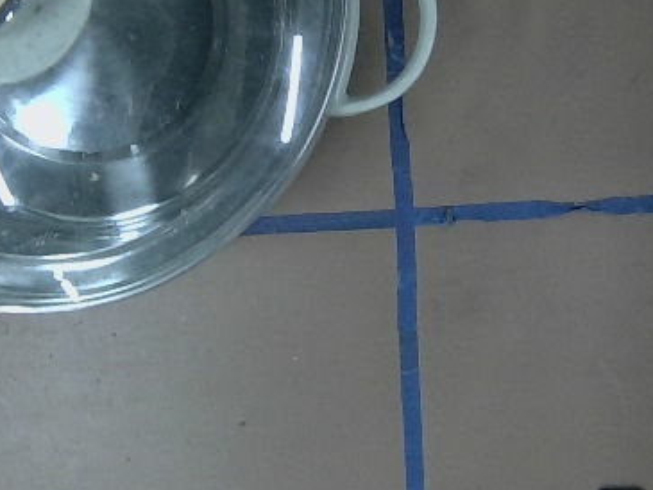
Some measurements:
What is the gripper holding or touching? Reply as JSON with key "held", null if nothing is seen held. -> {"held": null}
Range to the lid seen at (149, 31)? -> About 15.0 in from the camera.
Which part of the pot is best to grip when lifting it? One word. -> Handle
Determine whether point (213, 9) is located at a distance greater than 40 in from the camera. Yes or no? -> No.
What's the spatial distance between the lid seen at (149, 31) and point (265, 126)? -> That's roughly 3.7 in.
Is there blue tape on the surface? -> Yes, there is blue tape on the surface.
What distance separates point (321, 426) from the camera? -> Roughly 18.2 in from the viewpoint.
